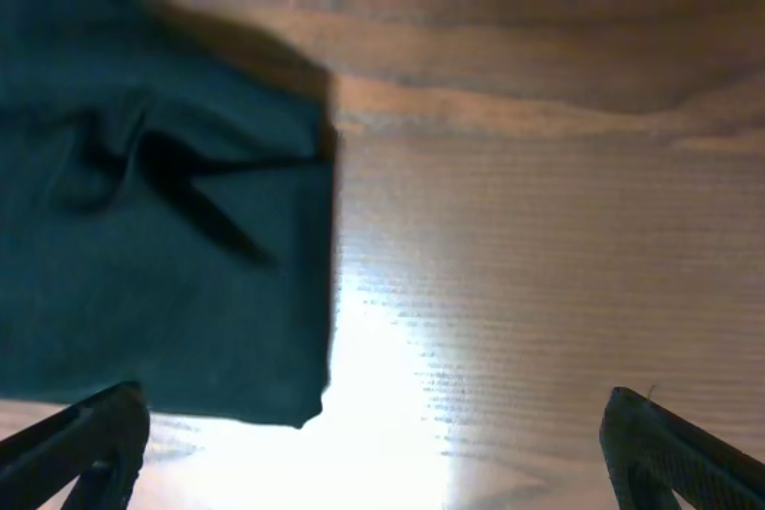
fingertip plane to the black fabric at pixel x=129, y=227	11.2 cm
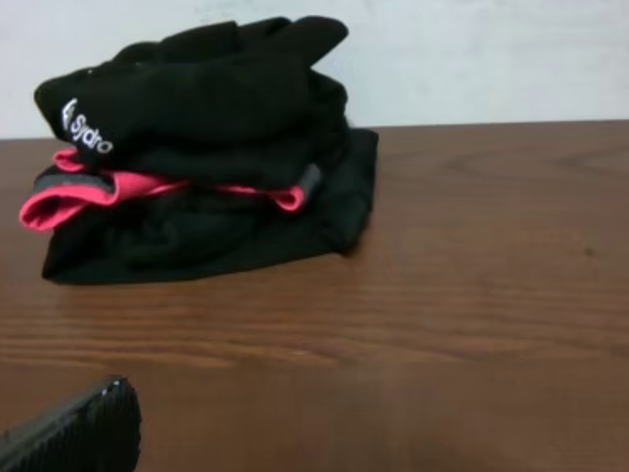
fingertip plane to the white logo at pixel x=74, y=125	25.2 cm
